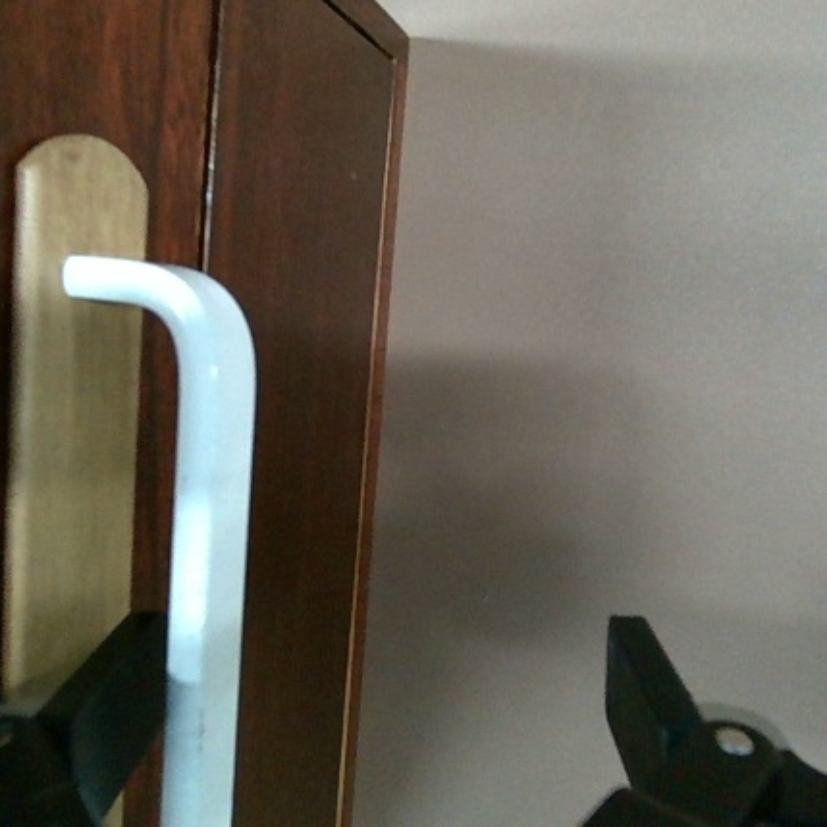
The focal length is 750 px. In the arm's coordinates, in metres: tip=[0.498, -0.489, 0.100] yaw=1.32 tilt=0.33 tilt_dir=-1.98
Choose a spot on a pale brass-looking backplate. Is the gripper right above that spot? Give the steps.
Pale brass-looking backplate: at (72, 423)
Spot straight below the gripper: (503, 534)
Gap right in the picture ≈ -0.044 m
Gap up in the picture ≈ 0.055 m
Picture right, in the arm's axes = (cos(yaw), sin(yaw)) = (cos(1.32), sin(1.32)) = (0.248, 0.969)
Picture up, in the arm's axes = (-sin(yaw), cos(yaw)) = (-0.969, 0.248)
Move = gap right × picture right + gap up × picture up = -0.044 × (0.248, 0.969) + 0.055 × (-0.969, 0.248) = (-0.064, -0.029) m
Goal = tip + move = (0.498, -0.489) + (-0.064, -0.029) = (0.434, -0.518) m
Length of the move = √((-0.064)² + (-0.029)²) = 0.070 m
Lined up (within 0.02 m)? 0.070 ≥ 0.02, so no
